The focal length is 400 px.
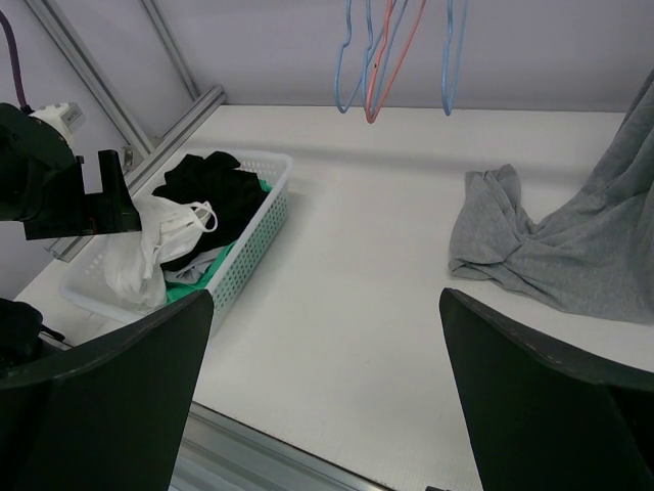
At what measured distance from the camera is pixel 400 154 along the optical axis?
0.77 meters

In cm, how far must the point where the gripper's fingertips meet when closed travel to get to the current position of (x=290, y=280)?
48.1

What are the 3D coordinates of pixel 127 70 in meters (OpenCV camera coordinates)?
(-0.477, -0.428, 0.938)

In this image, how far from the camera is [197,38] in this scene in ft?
3.25

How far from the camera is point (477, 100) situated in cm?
82.1

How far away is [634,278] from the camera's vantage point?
484 millimetres

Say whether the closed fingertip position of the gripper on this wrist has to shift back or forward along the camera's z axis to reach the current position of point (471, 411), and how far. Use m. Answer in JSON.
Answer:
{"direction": "back", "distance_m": 0.030}

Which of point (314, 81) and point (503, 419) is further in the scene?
point (314, 81)

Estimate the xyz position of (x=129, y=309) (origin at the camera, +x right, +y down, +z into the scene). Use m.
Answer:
(-0.298, 0.088, 0.595)

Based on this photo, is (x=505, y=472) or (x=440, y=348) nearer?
(x=505, y=472)

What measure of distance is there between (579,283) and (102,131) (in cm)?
96.3

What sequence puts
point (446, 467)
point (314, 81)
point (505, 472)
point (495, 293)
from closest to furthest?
point (505, 472), point (446, 467), point (495, 293), point (314, 81)

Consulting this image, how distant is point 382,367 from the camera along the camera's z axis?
49.9cm

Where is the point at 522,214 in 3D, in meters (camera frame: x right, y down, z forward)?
(0.281, -0.052, 0.572)

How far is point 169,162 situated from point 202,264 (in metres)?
0.49

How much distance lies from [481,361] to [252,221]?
49.3cm

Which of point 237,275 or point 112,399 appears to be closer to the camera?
point 112,399

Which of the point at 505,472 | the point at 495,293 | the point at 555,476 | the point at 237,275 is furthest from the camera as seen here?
the point at 237,275

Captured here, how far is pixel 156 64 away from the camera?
1.01 metres

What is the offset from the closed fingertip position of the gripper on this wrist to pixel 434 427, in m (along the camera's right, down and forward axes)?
(0.120, 0.179, 0.293)

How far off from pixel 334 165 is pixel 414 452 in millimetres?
539

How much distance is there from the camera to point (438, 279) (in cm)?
56.5

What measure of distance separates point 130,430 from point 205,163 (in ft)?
2.00

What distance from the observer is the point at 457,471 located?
410 mm

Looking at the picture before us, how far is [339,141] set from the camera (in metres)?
0.84

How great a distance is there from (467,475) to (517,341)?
0.39 metres

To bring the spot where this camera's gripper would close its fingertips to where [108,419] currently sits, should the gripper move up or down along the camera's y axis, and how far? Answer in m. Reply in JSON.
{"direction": "down", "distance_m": 0.017}
